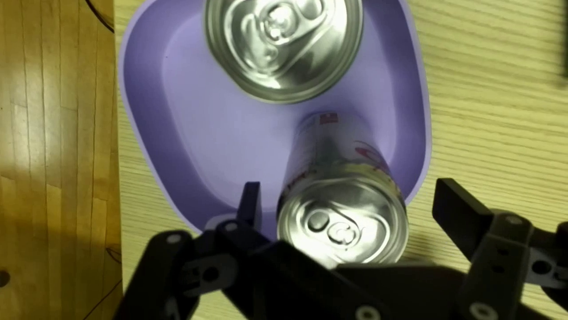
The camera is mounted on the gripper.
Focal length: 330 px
(1) Report the depth value at point column 137, row 258. (in cm)
Solution: roughly 28.7 cm
(2) I'd like the distance from the camera to point column 156, row 281. (in cm)
Solution: roughly 9.0 cm
(3) What is the depth value of point column 37, row 178? (in cm)
Solution: roughly 117.2 cm
(4) Compare point column 391, row 143 with point column 376, row 13: which one is closer to the camera?
Solution: point column 376, row 13
(5) Who's farther from the camera here, point column 55, row 263 or point column 209, row 226?
Solution: point column 55, row 263
